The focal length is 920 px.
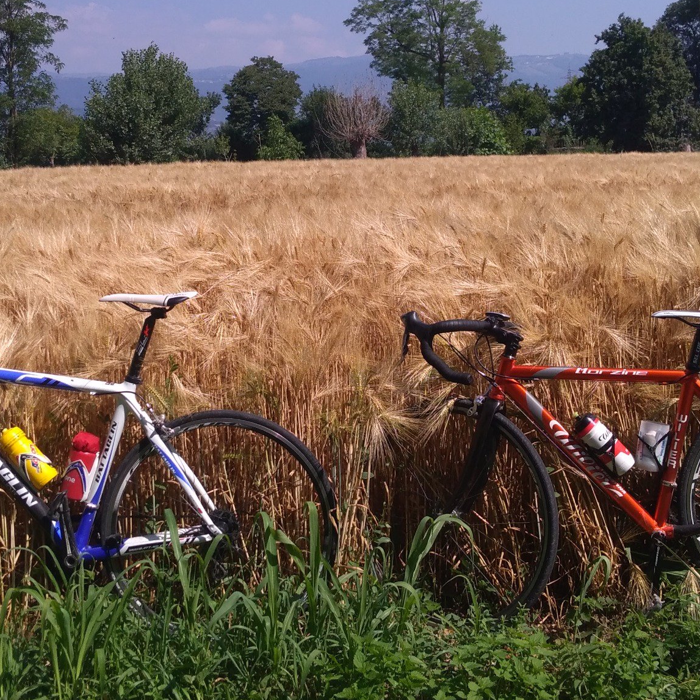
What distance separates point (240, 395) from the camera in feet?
11.9

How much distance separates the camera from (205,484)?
3578 millimetres

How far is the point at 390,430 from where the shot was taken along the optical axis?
354 centimetres

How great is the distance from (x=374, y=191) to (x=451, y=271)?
9.51 meters

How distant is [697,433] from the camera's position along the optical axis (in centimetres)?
357

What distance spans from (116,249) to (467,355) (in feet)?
8.49

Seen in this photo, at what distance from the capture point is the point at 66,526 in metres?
3.26

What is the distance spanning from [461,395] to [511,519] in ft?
1.65

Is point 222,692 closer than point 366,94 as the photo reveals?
Yes

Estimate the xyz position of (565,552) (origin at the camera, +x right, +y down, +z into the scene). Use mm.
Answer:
(825, 769, 3655)

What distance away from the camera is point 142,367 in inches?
143

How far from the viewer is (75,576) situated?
325 centimetres

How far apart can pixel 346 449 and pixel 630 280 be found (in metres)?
1.51

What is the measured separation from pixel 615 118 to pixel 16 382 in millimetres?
78647

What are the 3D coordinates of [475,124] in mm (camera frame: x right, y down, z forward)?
(9154, -16440, 66015)

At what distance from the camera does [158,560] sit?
340 centimetres

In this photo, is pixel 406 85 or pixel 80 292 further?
pixel 406 85

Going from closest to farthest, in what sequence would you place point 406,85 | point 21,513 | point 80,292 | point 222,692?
point 222,692 → point 21,513 → point 80,292 → point 406,85

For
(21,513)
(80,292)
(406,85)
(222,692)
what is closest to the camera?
(222,692)

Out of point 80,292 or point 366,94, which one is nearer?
point 80,292

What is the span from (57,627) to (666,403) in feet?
7.64

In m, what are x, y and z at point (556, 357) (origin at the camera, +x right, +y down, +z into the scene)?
(0.82, 0.03, 3.69)

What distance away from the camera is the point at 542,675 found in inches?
109
